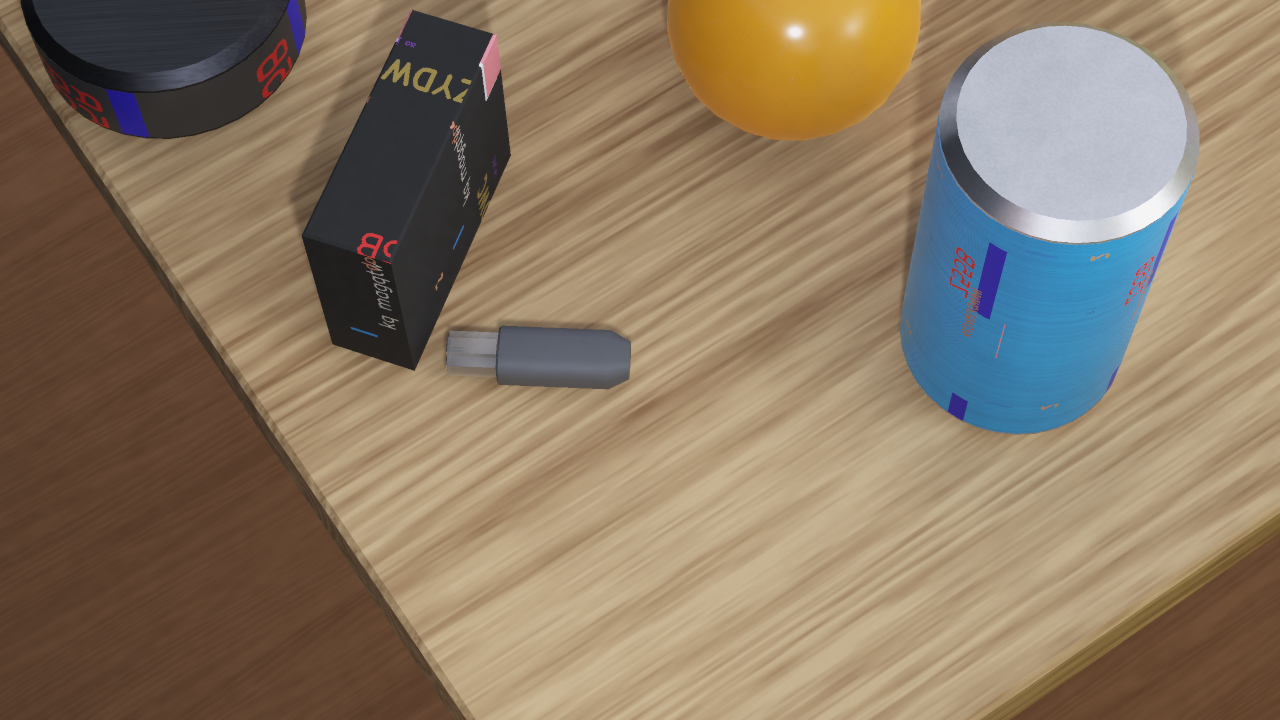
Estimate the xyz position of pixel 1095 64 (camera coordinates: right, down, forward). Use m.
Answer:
(0.116, -0.076, 0.602)

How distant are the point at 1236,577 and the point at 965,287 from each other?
3.311 ft

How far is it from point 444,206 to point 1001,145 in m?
0.170

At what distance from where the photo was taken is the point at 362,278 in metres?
0.656

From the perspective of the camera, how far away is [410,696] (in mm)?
1540

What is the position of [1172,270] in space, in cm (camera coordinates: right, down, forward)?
(16.1, -2.7, 71.3)

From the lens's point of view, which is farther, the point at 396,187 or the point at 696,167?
the point at 696,167

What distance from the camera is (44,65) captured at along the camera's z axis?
0.736 metres

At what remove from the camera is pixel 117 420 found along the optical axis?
163.1cm

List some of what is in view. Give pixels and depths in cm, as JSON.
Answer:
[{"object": "can", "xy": [1043, 223], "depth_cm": 58.3}, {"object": "box", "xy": [410, 190], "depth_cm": 65.1}]

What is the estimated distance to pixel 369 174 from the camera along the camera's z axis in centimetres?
65.3

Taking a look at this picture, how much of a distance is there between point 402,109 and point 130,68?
10.0cm

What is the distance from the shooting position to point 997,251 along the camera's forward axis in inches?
23.56

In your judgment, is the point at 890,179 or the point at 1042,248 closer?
the point at 1042,248

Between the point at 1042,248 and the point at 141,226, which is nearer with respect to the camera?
the point at 1042,248

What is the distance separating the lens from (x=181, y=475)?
161.2cm

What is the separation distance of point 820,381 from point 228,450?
0.983m

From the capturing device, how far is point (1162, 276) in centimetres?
71.3
